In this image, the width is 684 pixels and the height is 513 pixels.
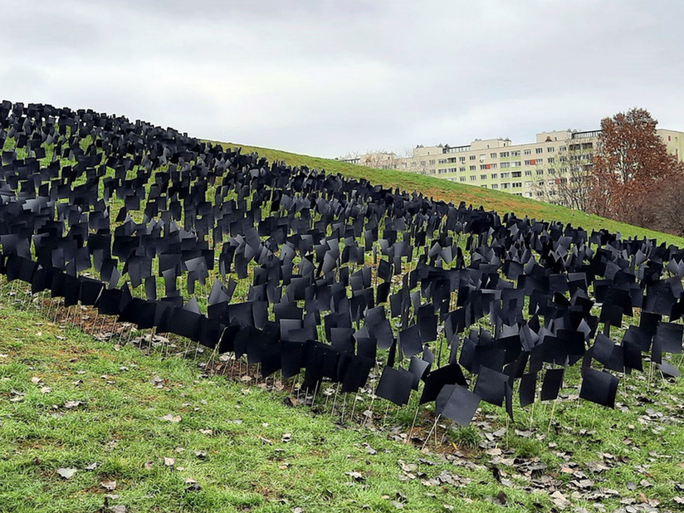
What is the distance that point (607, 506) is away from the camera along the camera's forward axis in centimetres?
619

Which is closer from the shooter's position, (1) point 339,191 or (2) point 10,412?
(2) point 10,412

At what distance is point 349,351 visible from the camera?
7.62m

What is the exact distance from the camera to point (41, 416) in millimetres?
5920

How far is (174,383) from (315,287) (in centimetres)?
237

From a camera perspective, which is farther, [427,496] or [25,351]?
[25,351]

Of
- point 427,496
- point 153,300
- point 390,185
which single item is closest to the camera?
point 427,496

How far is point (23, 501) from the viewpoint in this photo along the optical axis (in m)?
4.61

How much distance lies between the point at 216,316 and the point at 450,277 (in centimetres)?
474

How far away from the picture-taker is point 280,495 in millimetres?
5352

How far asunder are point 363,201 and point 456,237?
2810 mm

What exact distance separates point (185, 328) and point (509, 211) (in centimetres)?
2323

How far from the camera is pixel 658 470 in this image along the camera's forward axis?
7.12m

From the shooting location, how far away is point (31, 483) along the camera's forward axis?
4835mm

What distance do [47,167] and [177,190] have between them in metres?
3.42

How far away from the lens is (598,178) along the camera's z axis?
61.1m

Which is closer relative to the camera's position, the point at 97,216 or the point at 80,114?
the point at 97,216

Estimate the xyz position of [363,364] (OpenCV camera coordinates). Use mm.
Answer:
(173, 1023, 7065)

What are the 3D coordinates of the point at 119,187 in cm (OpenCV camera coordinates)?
(-499, -155, 1577)

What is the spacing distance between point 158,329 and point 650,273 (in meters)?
10.2

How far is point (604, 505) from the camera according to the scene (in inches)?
245

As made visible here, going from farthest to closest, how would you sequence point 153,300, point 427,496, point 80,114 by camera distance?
point 80,114
point 153,300
point 427,496

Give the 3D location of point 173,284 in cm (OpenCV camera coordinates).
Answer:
(-242, 40, 1020)
